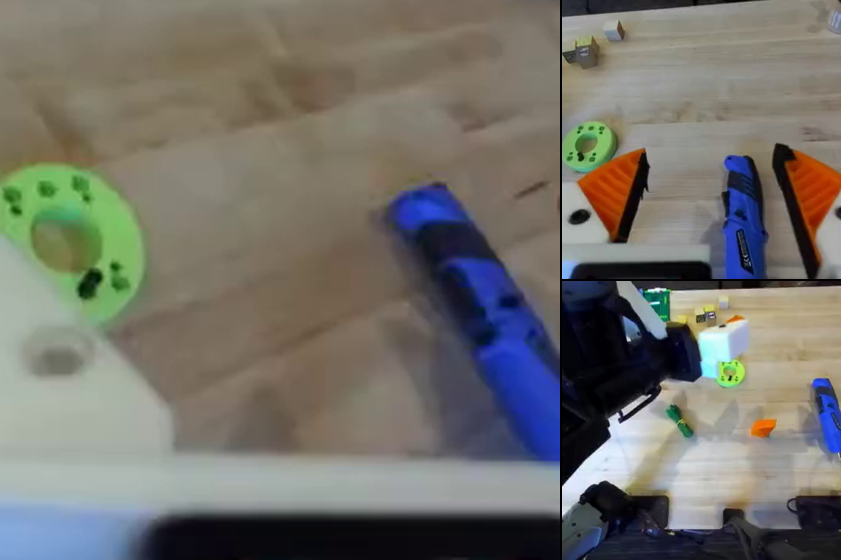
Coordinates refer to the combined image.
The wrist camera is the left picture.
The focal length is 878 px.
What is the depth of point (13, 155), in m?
0.47
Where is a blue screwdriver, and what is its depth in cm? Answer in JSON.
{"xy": [503, 361], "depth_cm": 51.7}
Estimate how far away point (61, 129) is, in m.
0.49
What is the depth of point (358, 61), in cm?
64.9
